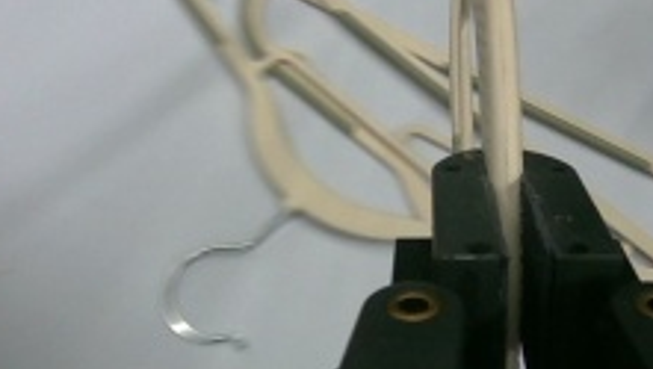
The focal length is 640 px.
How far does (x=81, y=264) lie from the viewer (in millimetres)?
340

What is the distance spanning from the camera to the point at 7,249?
0.341m

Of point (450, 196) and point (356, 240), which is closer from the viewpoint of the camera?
point (450, 196)

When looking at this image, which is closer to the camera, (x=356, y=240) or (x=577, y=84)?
(x=356, y=240)

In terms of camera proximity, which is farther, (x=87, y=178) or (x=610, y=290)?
(x=87, y=178)

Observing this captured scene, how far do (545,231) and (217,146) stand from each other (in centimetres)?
30.7

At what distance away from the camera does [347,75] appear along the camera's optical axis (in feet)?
1.318

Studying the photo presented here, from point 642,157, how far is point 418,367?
380 millimetres

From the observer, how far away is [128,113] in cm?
37.9

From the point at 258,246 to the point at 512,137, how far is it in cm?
26.1

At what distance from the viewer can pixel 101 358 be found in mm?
320

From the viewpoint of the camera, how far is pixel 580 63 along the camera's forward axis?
42.6cm

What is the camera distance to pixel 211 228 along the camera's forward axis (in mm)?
352

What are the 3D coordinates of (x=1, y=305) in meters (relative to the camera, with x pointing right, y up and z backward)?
(-0.146, -0.055, -0.329)

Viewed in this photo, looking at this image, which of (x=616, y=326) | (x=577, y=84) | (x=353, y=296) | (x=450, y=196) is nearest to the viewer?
(x=616, y=326)

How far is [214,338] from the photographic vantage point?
32.6 cm

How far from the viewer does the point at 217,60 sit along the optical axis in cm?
40.0

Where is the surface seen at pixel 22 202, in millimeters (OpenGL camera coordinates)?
(-149, -8, -353)

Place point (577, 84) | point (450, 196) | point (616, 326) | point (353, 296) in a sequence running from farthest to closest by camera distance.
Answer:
point (577, 84)
point (353, 296)
point (450, 196)
point (616, 326)

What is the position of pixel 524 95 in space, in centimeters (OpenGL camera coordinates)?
(12.9, 5.8, -40.3)

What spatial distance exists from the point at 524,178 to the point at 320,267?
252mm

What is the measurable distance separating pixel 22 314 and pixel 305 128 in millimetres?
166

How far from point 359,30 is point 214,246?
169 mm
